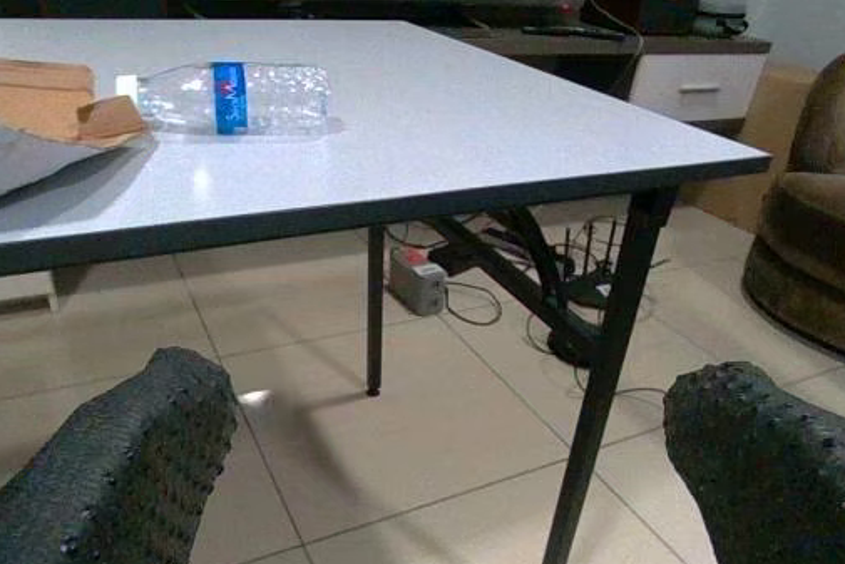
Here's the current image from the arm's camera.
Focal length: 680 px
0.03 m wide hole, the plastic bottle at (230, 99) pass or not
Nope.
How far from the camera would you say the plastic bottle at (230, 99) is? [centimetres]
49.7 cm or so.
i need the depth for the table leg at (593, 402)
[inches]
It's 29.1 in away.
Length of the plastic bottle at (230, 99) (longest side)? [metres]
It's about 0.143 m long.
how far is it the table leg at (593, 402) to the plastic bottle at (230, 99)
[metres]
0.482 m or so.
